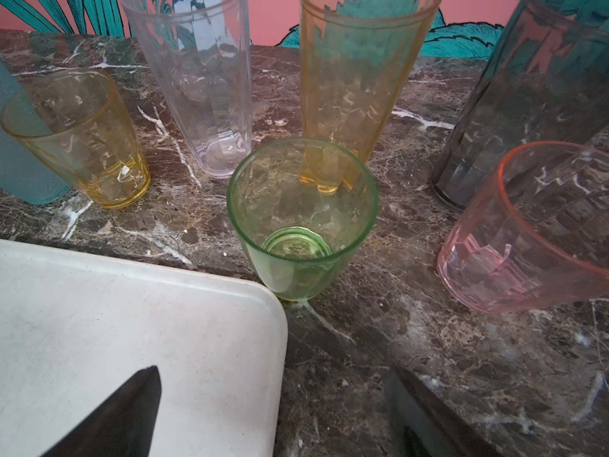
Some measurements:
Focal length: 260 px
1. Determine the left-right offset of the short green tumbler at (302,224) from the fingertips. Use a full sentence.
Measured left/right from the fingertips, the short green tumbler at (302,224) sits 3.2 centimeters right.
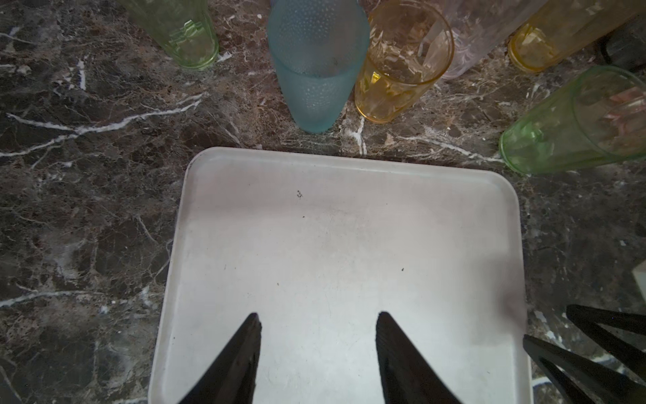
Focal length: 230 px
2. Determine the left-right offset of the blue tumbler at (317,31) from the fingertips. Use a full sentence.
Measured left/right from the fingertips, the blue tumbler at (317,31) sits 0.3 centimeters right.
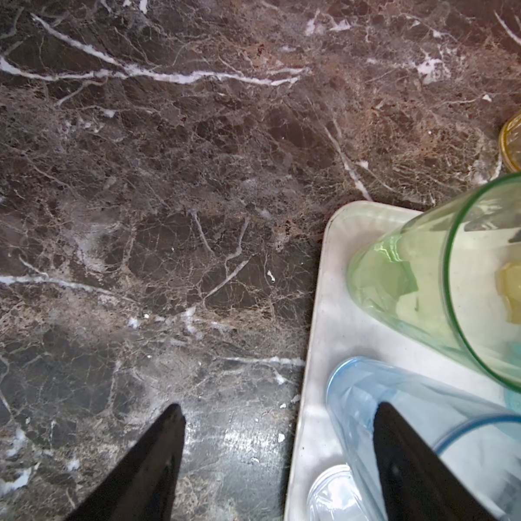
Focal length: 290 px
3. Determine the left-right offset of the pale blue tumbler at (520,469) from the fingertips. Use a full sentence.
Measured left/right from the fingertips, the pale blue tumbler at (520,469) sits 11.4 centimeters right.
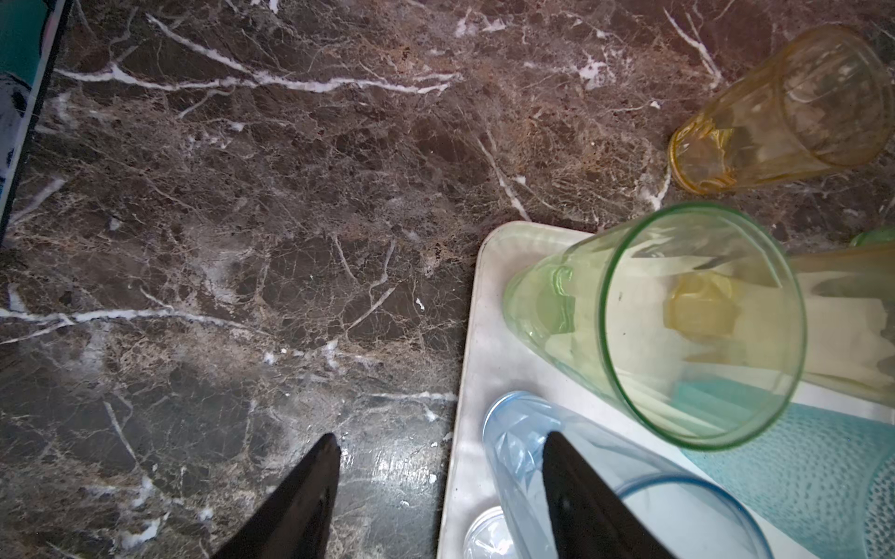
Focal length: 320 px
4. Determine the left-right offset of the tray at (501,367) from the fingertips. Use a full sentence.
Measured left/right from the fingertips, the tray sits 5.1 centimeters right.
